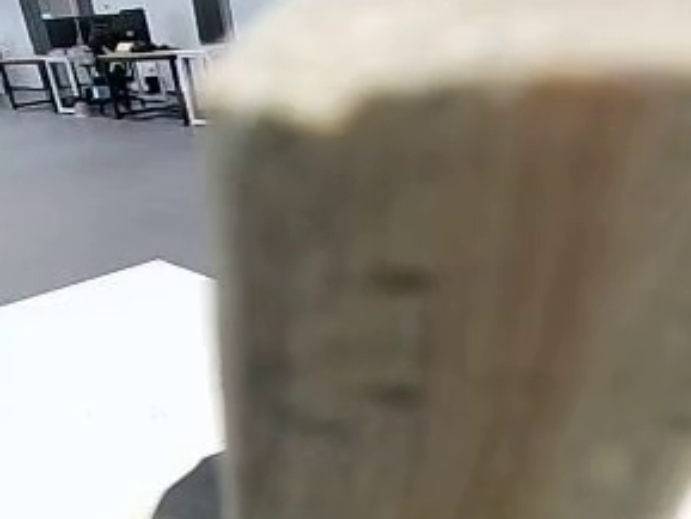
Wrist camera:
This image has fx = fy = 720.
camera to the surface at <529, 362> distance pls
The surface at <529, 362> sits about 0.04 m away.

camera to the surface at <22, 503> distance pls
The surface at <22, 503> sits about 0.40 m away.

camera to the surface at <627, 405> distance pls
The surface at <627, 405> sits about 0.04 m away.

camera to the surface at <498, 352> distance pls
The surface at <498, 352> sits about 0.04 m away.

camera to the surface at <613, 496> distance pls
The surface at <613, 496> sits about 0.05 m away.

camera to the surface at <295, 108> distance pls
The surface at <295, 108> sits about 0.04 m away.

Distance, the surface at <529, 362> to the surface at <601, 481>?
My estimate is 0.01 m.

